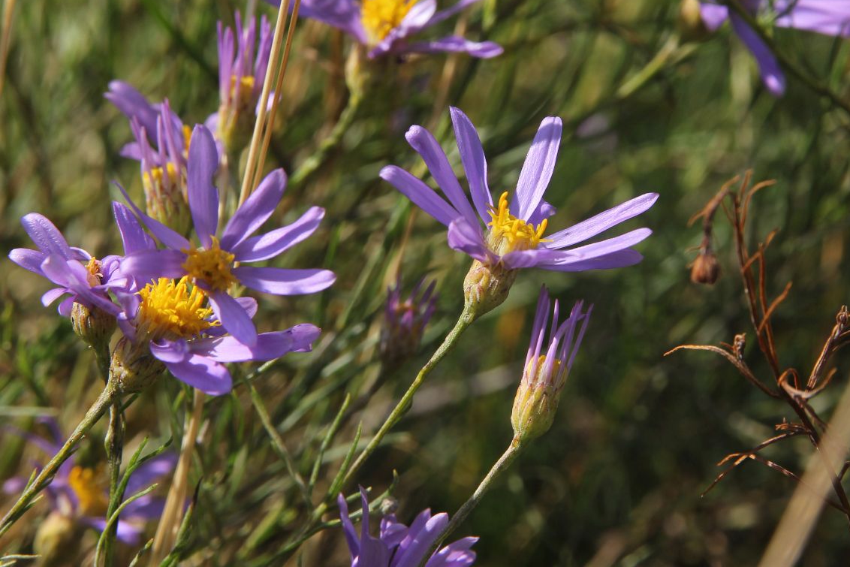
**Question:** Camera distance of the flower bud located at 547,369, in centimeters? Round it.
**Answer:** 15 centimeters from the camera.

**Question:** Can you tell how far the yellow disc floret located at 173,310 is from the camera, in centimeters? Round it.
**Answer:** The camera is 15 centimeters from the yellow disc floret located at 173,310.

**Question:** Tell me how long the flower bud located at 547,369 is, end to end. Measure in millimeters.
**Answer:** I'd put the flower bud located at 547,369 at 15 millimeters.

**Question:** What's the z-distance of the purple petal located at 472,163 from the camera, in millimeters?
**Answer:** I'd say 154 millimeters.

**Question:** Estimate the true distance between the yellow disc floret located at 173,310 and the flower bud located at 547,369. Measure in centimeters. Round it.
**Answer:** Around 4 centimeters.

